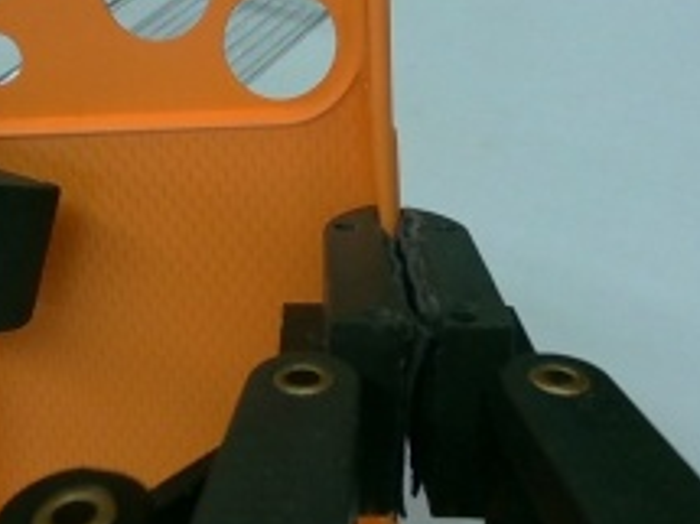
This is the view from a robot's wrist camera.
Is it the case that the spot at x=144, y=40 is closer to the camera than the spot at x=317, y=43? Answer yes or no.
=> Yes
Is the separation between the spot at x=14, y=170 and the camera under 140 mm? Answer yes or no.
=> Yes
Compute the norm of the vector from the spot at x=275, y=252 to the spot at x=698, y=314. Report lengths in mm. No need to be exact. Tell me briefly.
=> Somewhere around 179 mm.
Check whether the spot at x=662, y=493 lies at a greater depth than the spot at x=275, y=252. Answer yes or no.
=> No
